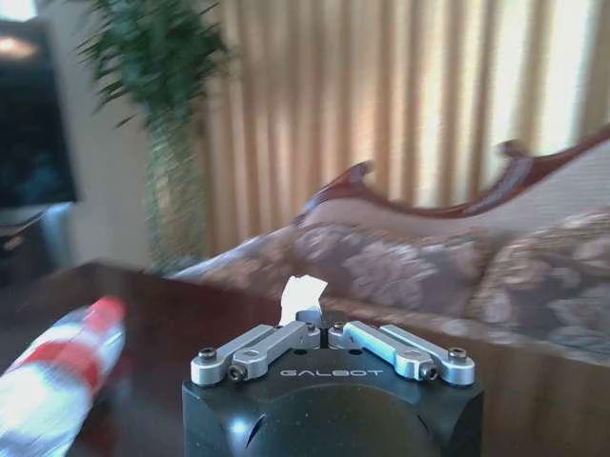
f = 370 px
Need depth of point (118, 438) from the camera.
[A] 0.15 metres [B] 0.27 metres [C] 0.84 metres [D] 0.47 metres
[B]
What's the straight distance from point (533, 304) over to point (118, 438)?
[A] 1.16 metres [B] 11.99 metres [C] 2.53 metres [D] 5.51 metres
[A]
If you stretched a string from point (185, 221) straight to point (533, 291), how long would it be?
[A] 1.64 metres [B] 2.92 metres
[A]
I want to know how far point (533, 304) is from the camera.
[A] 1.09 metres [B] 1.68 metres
[A]
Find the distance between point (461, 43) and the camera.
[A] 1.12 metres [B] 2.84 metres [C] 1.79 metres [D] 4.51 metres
[C]
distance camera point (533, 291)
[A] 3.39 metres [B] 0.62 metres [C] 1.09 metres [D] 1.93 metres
[C]
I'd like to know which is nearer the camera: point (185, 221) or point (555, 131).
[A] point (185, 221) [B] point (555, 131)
[B]
